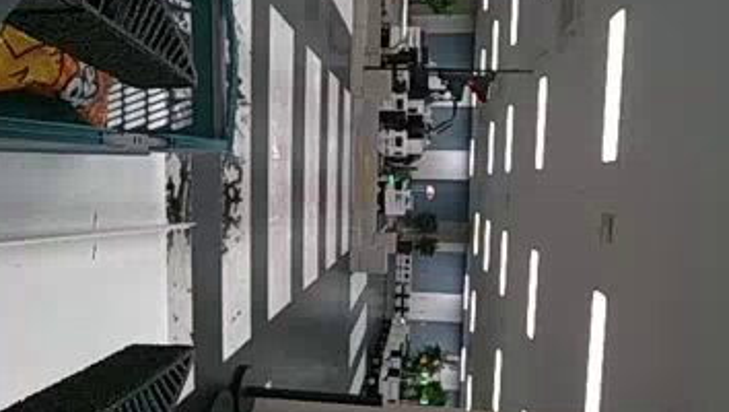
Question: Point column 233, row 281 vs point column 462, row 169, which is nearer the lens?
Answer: point column 233, row 281

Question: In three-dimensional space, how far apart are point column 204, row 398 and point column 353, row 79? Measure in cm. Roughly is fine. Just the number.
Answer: 496

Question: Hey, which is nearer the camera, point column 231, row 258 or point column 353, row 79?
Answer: point column 231, row 258

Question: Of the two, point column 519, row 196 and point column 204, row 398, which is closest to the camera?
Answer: point column 204, row 398

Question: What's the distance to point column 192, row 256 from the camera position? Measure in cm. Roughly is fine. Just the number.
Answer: 217

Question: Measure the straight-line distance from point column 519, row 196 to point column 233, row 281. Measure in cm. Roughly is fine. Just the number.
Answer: 595

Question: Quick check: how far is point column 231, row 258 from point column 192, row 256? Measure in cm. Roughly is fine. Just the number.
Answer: 45

